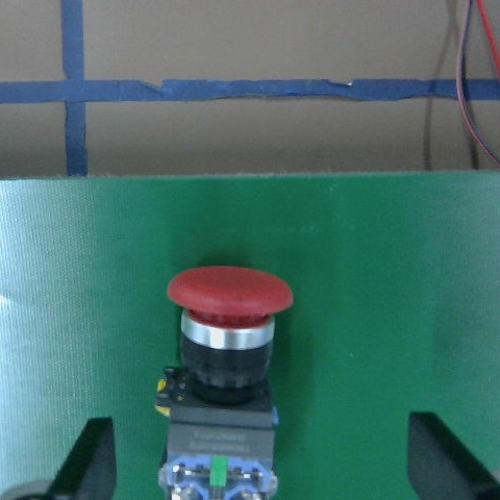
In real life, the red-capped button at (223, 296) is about 4 cm long.
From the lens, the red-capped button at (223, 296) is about 15 cm away.
